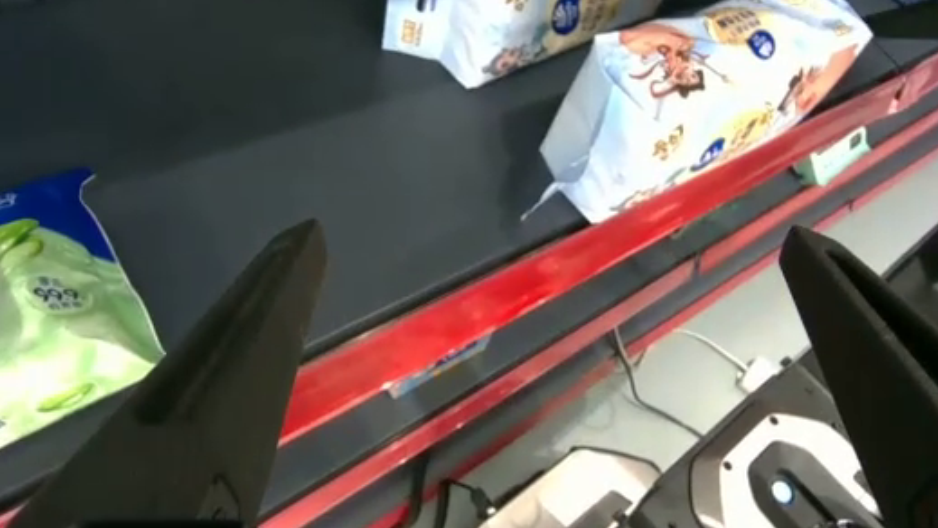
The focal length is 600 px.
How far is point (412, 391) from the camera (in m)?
0.742
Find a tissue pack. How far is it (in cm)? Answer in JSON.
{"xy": [700, 82], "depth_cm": 33.7}
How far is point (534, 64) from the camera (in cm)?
45.4
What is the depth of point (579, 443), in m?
1.239
